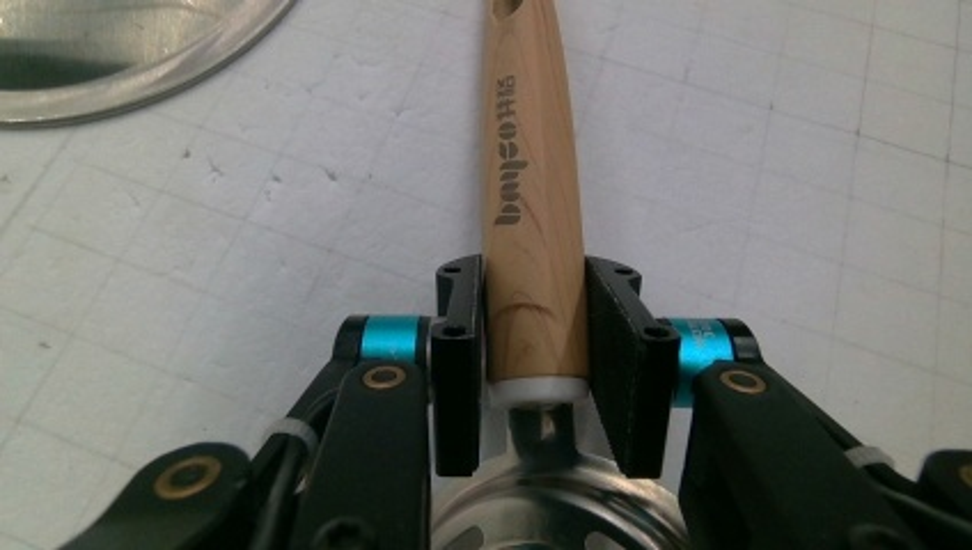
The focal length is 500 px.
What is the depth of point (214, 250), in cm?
12.2
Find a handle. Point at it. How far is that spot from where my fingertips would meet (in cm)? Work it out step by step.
Where the fingertips would meet: at (528, 308), depth ≈ 11.4 cm
Handle: at (530, 195), depth ≈ 9.2 cm
Forward = object depth - fingertip depth = 9.2 - 11.4 = -2.2 cm
Right of the fingertips ≈ -0.1 cm
Down from the fingertips ≈ -2.2 cm
Distance = √(forward² + right² + down²) = √((-2.2)² + (-0.1)² + (-2.2)²) = 3.1 cm
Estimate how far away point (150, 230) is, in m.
0.123
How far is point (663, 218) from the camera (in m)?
0.126
